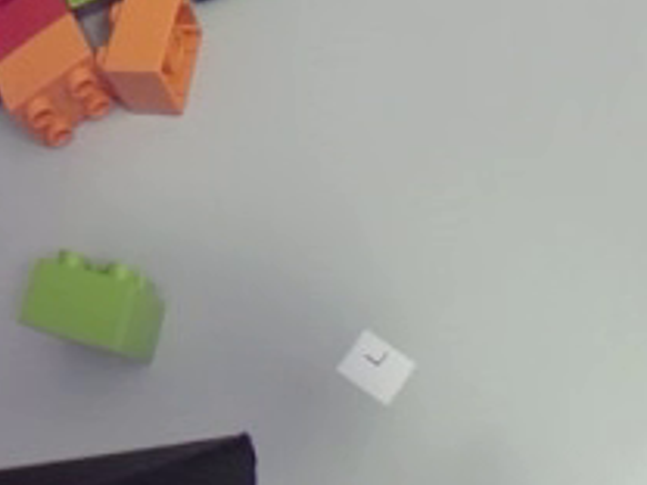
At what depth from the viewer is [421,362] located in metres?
0.20

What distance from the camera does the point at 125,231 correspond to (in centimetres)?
22.1

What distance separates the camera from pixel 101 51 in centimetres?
20.6

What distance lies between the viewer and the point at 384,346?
8.14 inches

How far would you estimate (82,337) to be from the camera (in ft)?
0.59

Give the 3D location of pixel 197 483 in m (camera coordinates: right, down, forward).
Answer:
(-0.019, 0.033, 0.095)

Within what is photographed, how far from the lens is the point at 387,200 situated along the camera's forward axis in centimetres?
21.8

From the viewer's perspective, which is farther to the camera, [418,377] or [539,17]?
[539,17]

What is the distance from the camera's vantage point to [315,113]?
226mm

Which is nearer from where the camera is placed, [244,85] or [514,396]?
[514,396]

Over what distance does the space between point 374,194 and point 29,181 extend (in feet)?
0.39

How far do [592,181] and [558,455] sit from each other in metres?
0.09

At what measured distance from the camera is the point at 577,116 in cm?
22.1

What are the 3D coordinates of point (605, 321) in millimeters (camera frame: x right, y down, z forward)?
(86, 24, 204)

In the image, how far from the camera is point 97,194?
22.4 centimetres

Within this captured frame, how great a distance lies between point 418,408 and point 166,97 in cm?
12.2

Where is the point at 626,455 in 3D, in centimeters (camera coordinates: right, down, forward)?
(9.0, 6.5, 19.3)

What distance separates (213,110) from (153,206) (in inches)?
1.44

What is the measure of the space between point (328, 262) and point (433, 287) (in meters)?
0.03

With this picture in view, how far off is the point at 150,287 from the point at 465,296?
0.09m

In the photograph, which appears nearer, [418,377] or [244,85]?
[418,377]
